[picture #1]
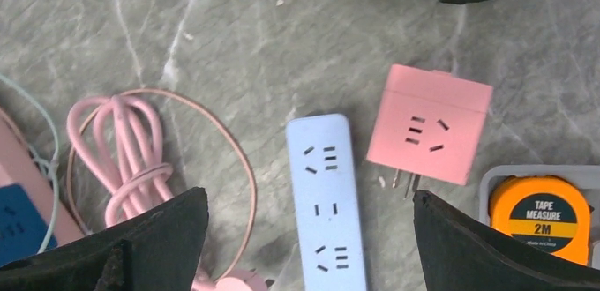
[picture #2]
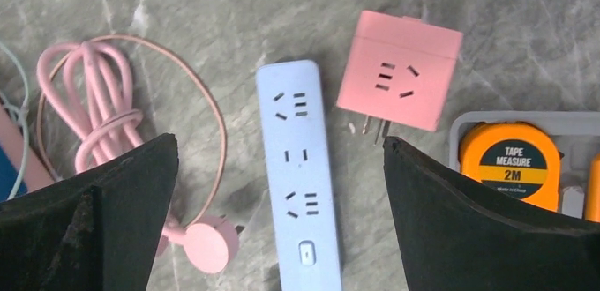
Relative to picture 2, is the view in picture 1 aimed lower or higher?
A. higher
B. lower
A. higher

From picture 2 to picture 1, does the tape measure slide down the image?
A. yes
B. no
A. yes

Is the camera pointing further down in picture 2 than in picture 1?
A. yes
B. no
A. yes

